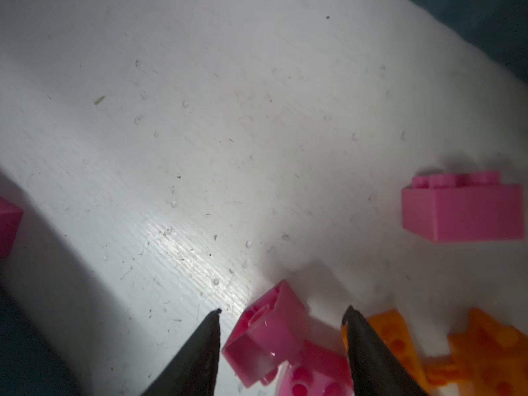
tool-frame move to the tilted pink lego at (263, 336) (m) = left: 0.008 / down: 0.006 / back: 0.002
